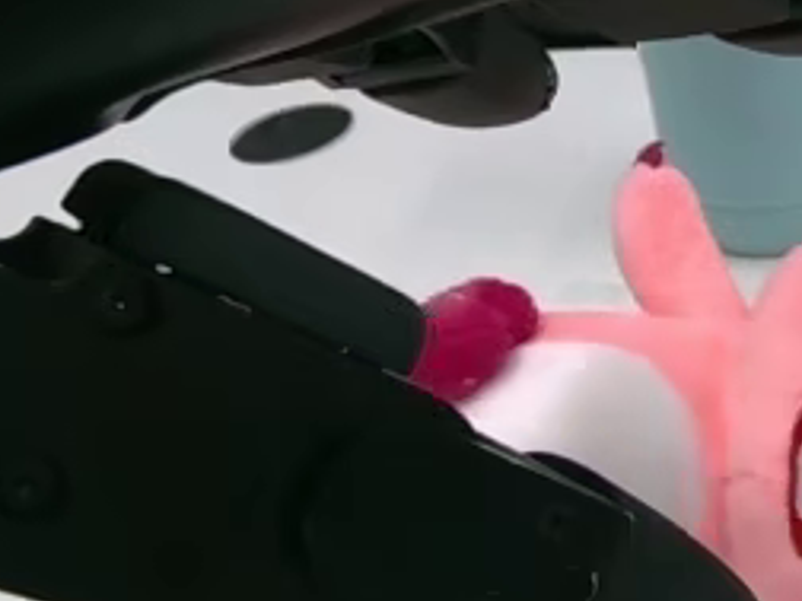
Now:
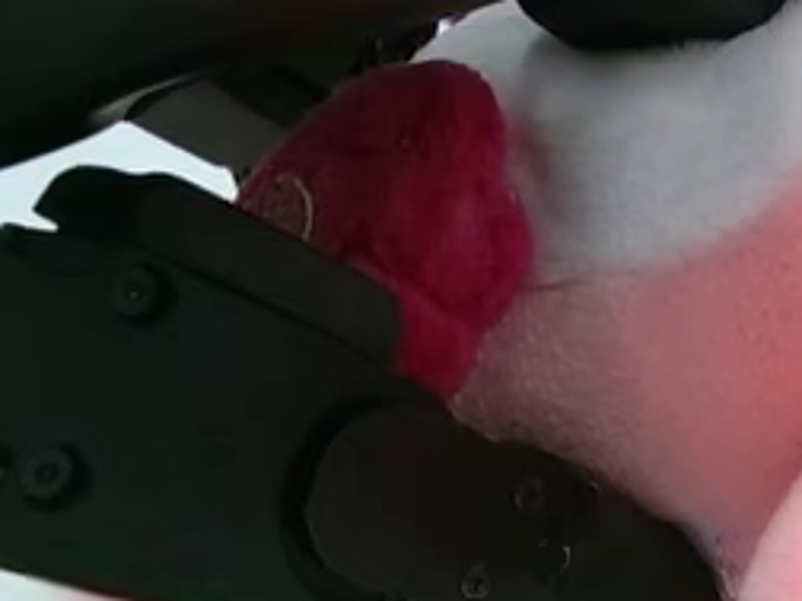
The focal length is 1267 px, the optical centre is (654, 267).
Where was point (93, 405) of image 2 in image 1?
on the gripper
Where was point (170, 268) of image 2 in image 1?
on the gripper
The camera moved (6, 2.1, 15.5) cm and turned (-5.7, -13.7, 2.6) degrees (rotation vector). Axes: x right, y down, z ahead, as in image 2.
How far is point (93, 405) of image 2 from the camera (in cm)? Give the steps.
Same point in image 1: it moves with the camera, so can't triangulate
Estimated depth ≈ 8.3 cm
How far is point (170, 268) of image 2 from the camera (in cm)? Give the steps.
Same point in image 1: it moves with the camera, so can't triangulate
Estimated depth ≈ 8.8 cm
